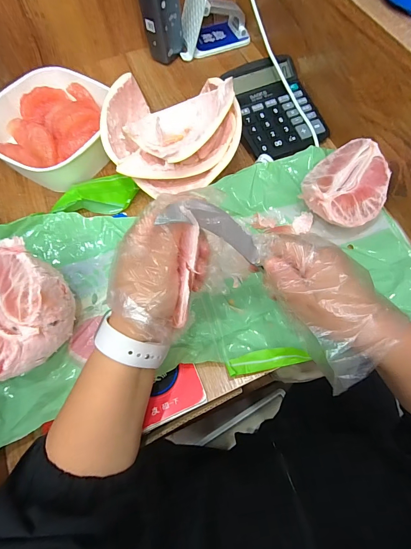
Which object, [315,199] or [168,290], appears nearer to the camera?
[168,290]

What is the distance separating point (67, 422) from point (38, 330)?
84mm

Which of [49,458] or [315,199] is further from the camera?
[315,199]

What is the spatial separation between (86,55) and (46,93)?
140 millimetres

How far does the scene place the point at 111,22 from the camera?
1.710ft

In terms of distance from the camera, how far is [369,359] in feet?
0.681

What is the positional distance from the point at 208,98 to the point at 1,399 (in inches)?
15.90

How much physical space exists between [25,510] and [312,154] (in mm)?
455

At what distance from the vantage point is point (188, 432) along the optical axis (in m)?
0.948

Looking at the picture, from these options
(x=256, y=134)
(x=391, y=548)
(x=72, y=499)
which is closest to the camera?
(x=72, y=499)

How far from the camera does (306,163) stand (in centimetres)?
39.7

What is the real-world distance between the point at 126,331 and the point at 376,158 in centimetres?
34.5

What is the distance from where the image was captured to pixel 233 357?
0.304 m

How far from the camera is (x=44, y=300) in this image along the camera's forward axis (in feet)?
0.925

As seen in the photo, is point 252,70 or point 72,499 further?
point 252,70

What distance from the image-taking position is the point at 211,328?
1.075ft

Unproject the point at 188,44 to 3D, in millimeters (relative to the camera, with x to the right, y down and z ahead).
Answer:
(-26, -393, 536)

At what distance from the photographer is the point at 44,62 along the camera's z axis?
1.746 ft

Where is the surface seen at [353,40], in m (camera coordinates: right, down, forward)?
(0.169, -0.265, 0.342)

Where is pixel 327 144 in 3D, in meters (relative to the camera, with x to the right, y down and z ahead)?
(0.182, -0.191, 0.440)

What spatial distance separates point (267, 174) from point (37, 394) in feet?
1.213

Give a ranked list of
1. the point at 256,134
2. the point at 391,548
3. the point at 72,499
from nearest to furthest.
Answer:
the point at 72,499
the point at 391,548
the point at 256,134

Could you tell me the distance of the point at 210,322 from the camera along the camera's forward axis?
32.8cm
